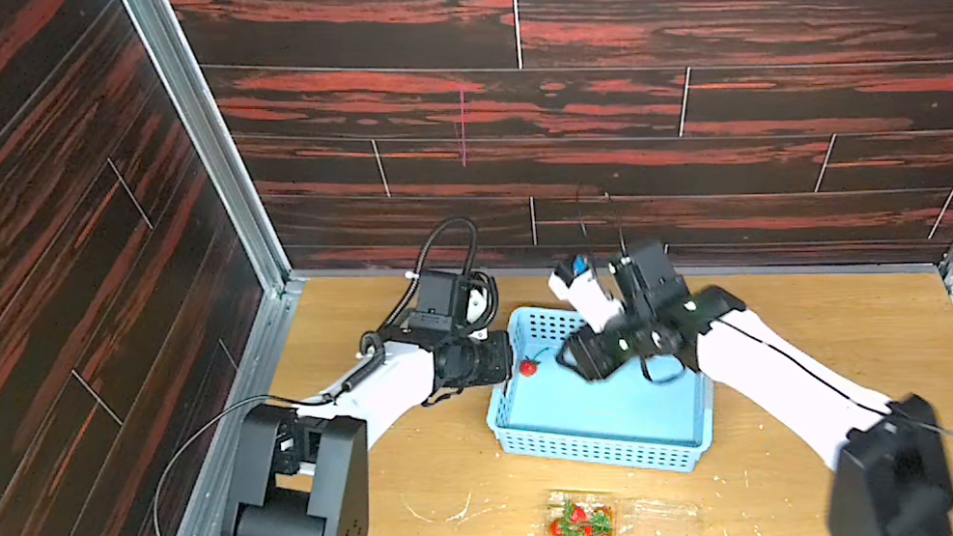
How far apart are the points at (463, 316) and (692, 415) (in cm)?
38.5
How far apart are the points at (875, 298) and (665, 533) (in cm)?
57.1
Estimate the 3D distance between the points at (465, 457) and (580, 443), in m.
0.182
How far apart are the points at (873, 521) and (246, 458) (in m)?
0.484
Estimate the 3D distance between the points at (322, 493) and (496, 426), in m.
0.416
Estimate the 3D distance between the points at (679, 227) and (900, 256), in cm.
40.9
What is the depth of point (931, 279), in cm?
123.1
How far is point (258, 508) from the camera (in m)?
0.531
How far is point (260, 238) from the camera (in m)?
1.168
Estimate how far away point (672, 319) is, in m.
0.693
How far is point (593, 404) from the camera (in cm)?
104.3
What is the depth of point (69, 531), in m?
0.777
